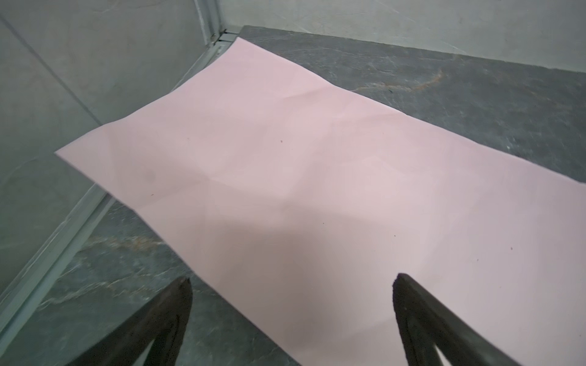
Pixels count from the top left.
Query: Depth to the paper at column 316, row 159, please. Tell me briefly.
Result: The range from the camera to the paper at column 316, row 159 is 22.2 cm.
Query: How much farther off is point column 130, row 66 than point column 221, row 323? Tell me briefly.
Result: Point column 130, row 66 is farther from the camera than point column 221, row 323 by 13.0 cm.
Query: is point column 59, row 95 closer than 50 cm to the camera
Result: Yes.
